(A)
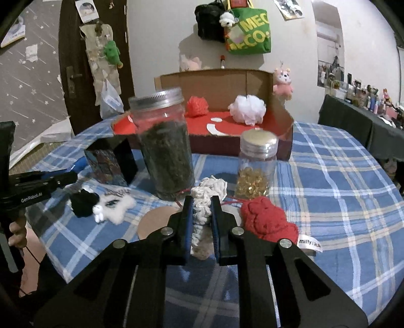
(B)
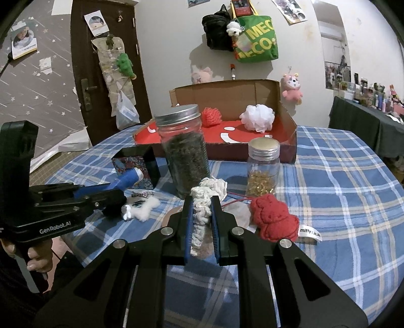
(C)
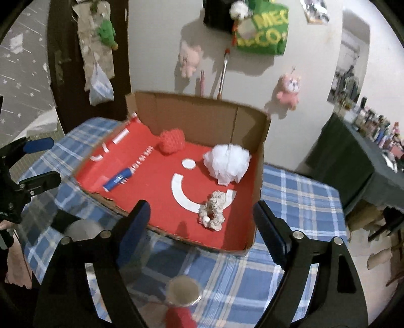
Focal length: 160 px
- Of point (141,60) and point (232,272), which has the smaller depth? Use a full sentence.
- In the depth comparison of point (141,60) and point (232,272), the closer one is point (232,272).
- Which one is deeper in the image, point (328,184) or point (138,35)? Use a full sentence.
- Between point (328,184) and point (138,35), the one that lies farther from the camera is point (138,35).
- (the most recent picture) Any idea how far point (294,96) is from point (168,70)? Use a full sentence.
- From point (294,96) to point (168,70) it is 100.7cm.
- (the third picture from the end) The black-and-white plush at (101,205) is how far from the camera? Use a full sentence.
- The z-distance from the camera to the black-and-white plush at (101,205) is 16.2cm.
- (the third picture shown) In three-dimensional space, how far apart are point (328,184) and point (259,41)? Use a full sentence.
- Going straight from point (328,184) to point (259,41) covers 97.8cm.
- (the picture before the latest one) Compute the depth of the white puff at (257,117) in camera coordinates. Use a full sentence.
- In camera coordinates, the white puff at (257,117) has a depth of 37.6cm.
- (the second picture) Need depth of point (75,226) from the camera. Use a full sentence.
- Point (75,226) is at a depth of 8.7cm.
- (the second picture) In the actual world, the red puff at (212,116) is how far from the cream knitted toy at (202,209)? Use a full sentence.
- The vector from the red puff at (212,116) to the cream knitted toy at (202,209) has a length of 38.8cm.
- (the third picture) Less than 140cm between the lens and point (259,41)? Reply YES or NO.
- YES
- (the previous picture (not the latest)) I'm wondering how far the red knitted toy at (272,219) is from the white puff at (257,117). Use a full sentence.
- The vector from the white puff at (257,117) to the red knitted toy at (272,219) has a length of 30.5cm.
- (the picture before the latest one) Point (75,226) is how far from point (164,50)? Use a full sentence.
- The vector from point (164,50) to point (75,226) has a length of 161.0cm.
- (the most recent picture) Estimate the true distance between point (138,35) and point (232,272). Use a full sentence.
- Going straight from point (138,35) to point (232,272) covers 162.9cm.
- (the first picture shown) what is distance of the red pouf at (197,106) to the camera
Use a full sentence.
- The estimated depth of the red pouf at (197,106) from the camera is 41.4cm.
